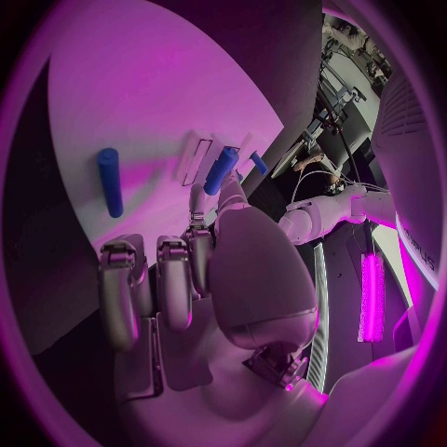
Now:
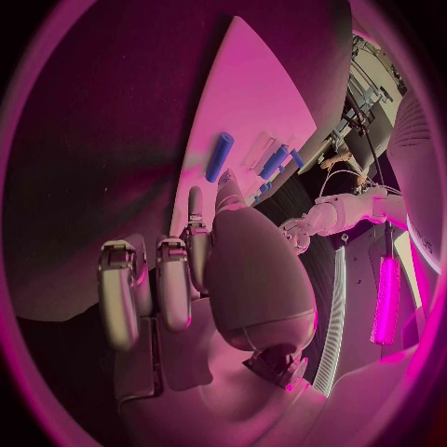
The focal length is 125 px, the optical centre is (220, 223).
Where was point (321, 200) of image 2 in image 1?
[293, 206]
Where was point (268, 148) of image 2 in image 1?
[205, 153]
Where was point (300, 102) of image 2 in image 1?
[249, 87]
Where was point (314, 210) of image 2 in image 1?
[284, 220]
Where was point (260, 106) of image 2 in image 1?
[167, 96]
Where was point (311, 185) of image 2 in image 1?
[287, 187]
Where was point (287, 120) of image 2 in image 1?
[232, 113]
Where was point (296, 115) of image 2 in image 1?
[248, 107]
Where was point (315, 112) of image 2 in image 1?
[278, 105]
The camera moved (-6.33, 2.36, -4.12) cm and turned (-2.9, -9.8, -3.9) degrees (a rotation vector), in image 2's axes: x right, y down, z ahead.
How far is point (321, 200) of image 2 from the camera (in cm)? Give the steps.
Same point in image 1: (293, 206)
Lens distortion: too large to triangulate
Depth ≈ 33.8 cm
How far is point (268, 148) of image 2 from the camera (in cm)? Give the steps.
Same point in image 1: (205, 153)
Lens distortion: too large to triangulate
Depth ≈ 16.8 cm
